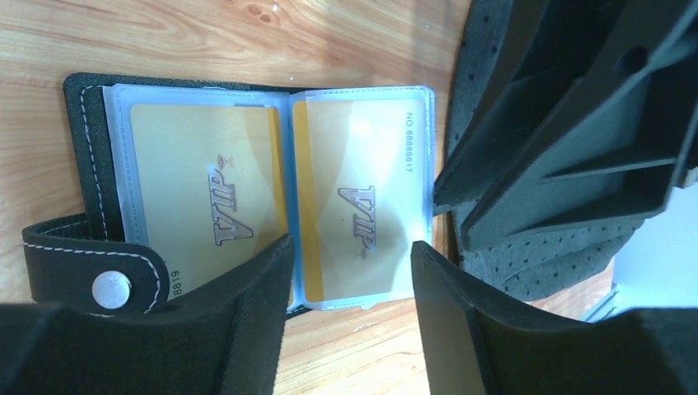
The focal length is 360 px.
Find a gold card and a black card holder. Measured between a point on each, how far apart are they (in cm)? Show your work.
Gold card: at (207, 146), depth ≈ 12.4 cm
Black card holder: at (76, 247), depth ≈ 8.7 cm
Difference across the image ≈ 3.5 cm
Depth difference = 12.4 - 8.7 = 3.7 cm
Straight-line distance = √(difference across the image² + depth difference²) = √(3.5² + 3.7²) = 5.1 cm
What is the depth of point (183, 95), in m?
0.12
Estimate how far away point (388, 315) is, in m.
0.22
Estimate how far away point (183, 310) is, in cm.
7.6
